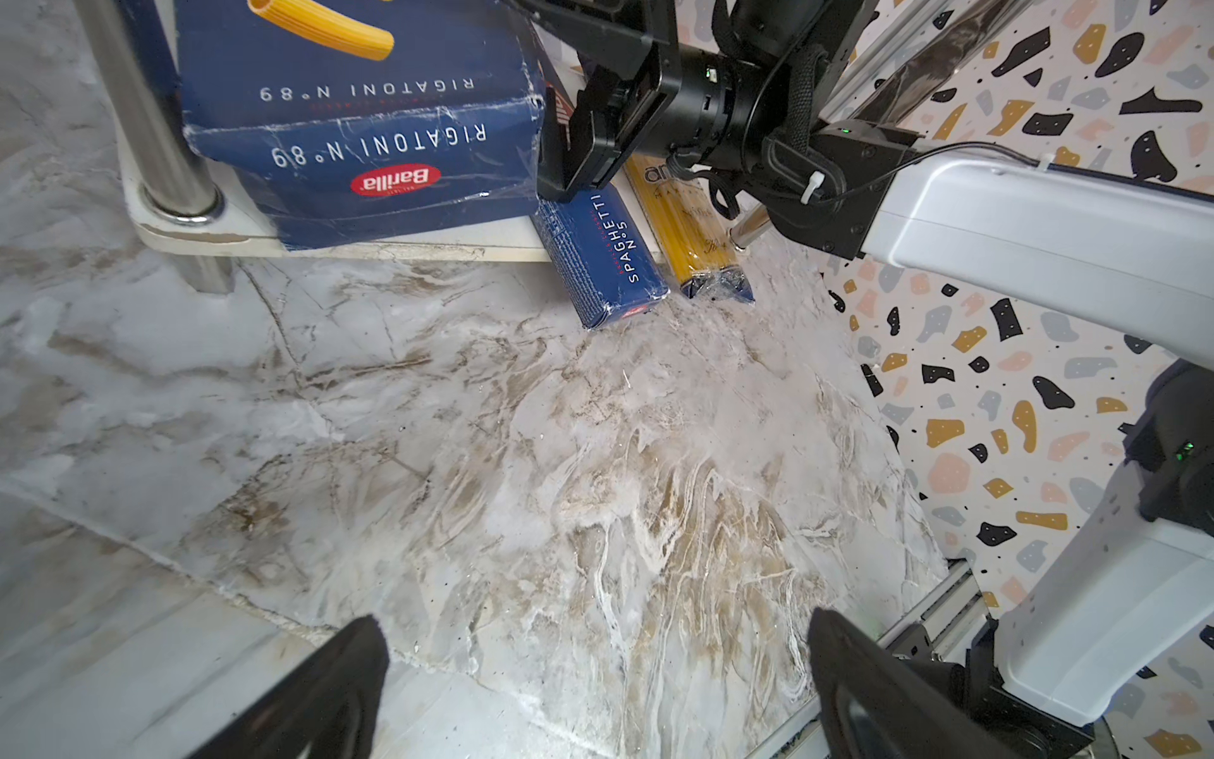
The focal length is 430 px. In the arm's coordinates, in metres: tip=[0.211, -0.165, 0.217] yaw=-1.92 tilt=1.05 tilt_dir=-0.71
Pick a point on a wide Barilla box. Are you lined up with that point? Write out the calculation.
Wide Barilla box: pixel (368, 109)
Going straight down, the gripper lands at: (413, 632)
Gap right in the picture: about -0.081 m
Gap up in the picture: about 0.173 m
Picture right, in the arm's axes = (cos(yaw), sin(yaw)) = (cos(-1.92), sin(-1.92)) = (-0.342, -0.940)
Picture up, in the arm's axes = (-sin(yaw), cos(yaw)) = (0.940, -0.342)
Move = gap right * picture right + gap up * picture up = -0.081 * (-0.342, -0.940) + 0.173 * (0.940, -0.342) = (0.190, 0.017) m
New position = tip + move = (0.211, -0.165) + (0.190, 0.017) = (0.401, -0.148) m
Length of the move = sqrt(0.190^2 + 0.017^2) = 0.191 m
Lined up (within 0.02 m)? 0.191 >= 0.02, so no
